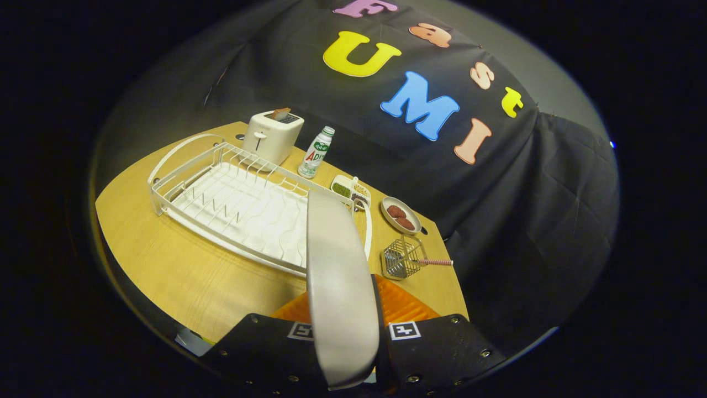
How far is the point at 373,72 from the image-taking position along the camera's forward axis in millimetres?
604

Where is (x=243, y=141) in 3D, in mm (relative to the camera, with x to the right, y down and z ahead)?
(-306, -199, 385)

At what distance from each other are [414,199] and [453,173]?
295 mm

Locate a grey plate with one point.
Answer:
(341,287)

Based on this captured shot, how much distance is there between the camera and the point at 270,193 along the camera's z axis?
407 millimetres

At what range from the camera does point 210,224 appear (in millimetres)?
250

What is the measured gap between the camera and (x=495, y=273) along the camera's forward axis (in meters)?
0.731

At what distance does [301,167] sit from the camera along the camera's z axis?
1.747ft

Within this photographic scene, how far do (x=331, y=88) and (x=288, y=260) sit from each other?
31.35 inches

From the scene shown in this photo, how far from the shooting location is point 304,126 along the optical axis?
73.6 cm

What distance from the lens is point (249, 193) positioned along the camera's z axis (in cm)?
36.6

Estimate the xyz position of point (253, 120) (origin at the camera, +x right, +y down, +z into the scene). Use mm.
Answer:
(-267, -249, 355)

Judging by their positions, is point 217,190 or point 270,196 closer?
point 217,190

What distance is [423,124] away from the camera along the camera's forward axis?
0.777 meters

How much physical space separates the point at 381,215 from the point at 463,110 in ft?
2.651

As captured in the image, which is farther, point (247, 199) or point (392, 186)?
point (392, 186)

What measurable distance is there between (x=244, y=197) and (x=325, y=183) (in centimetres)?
29.1

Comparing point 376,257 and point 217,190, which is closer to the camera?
point 217,190
